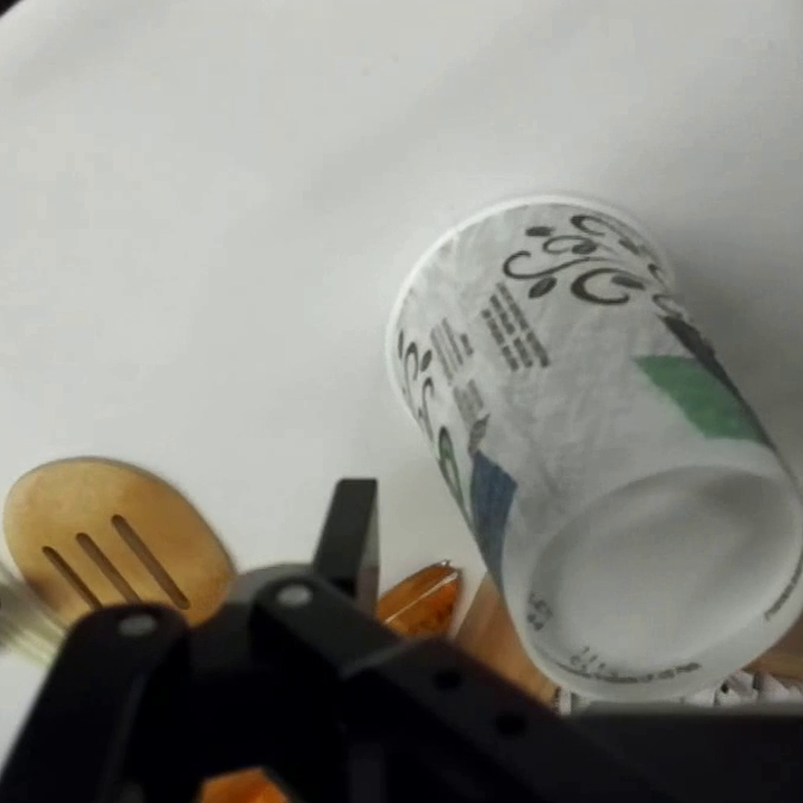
(1) What would you say the width of the single coffee cup is, in mm?
Solution: 64 mm
(2) How far back from the lens is the single coffee cup, in mm?
Solution: 173 mm
(3) Range to the white counter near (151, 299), in mm?
Solution: 238 mm
(4) How far from the white counter is the single coffee cup near (592, 418), in mm?
Solution: 131 mm
